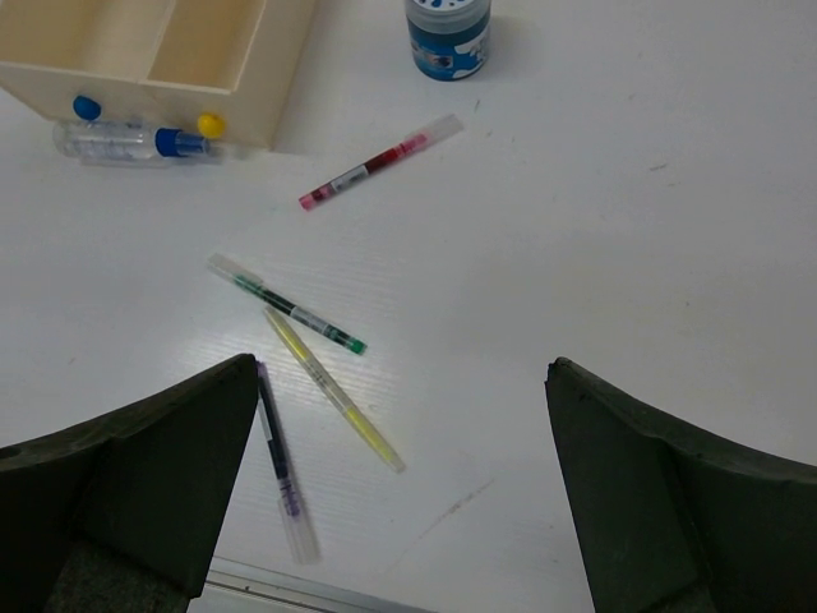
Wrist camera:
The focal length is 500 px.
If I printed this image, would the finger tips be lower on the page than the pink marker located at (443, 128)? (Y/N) Y.
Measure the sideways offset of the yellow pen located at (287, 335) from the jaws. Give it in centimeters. That's 9.3 cm left.
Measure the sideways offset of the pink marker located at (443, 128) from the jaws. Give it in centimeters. That's 2.3 cm right.
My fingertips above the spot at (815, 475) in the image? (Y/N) Y.
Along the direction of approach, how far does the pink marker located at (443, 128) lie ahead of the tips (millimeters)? 286 mm from the fingertips.
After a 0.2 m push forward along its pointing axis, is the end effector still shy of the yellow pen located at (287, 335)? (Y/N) N
